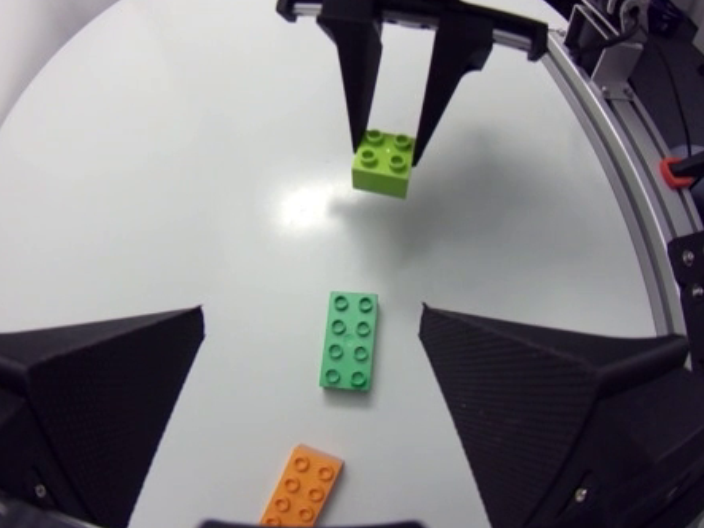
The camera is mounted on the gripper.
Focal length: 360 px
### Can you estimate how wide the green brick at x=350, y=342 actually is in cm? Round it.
3cm

